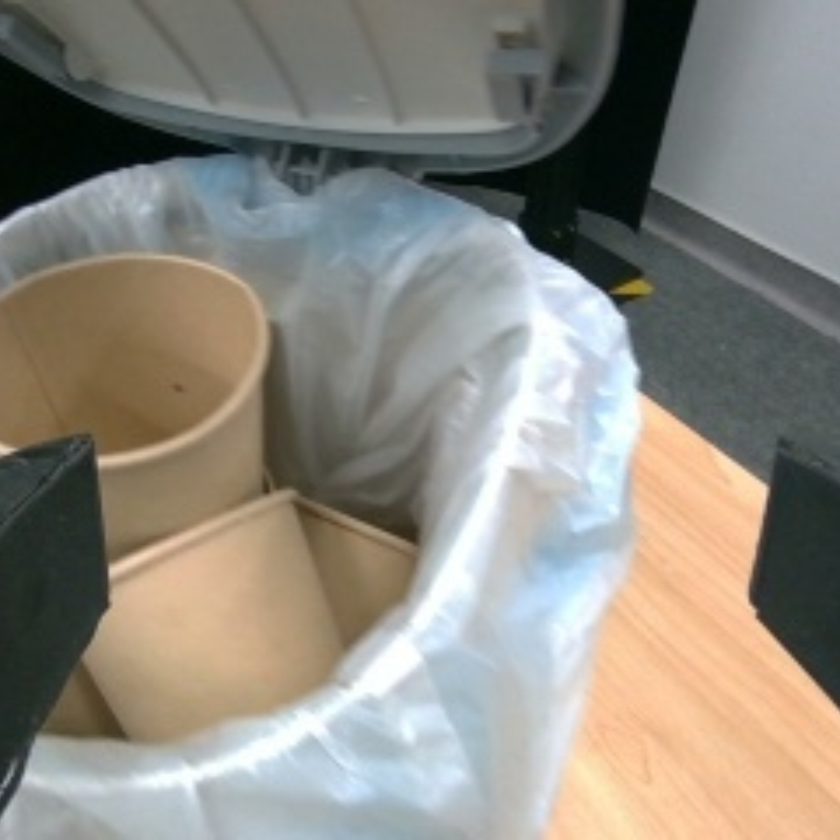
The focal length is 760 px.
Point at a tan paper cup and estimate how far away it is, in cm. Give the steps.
Location: (218, 642)
Edge pixels: (95, 677), (317, 582)
Span in pixels = sqrt((317 - 95)^2 + (677 - 582)^2) = 241 px
Physical span: about 6.0 cm
Distance from the camera = focal length * physical span / span in pixels = 760 * 6.0 / 241 = 18.9 cm
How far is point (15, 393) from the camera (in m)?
0.198
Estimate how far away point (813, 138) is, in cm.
137.0
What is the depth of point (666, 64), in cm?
129.4
